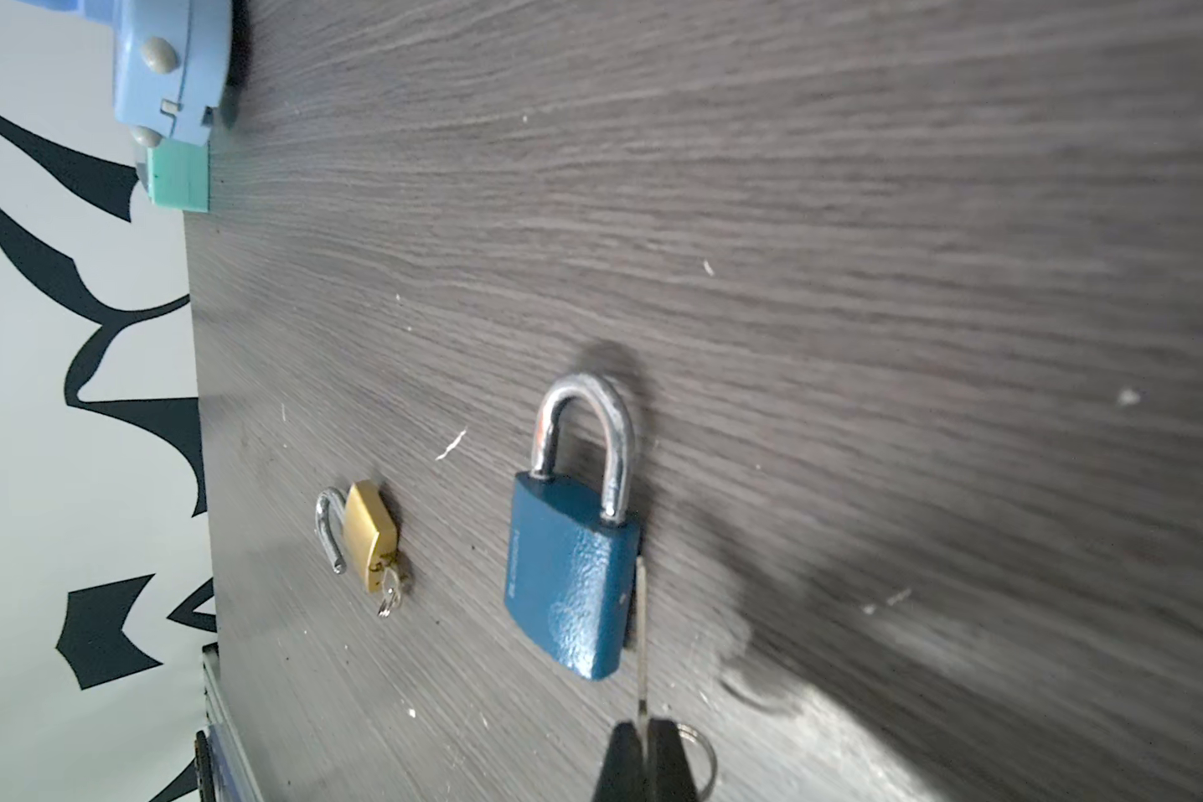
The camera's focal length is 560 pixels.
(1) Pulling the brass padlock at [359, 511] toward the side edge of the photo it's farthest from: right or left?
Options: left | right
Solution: right
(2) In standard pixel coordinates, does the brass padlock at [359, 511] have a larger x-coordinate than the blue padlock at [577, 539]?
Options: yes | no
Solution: no
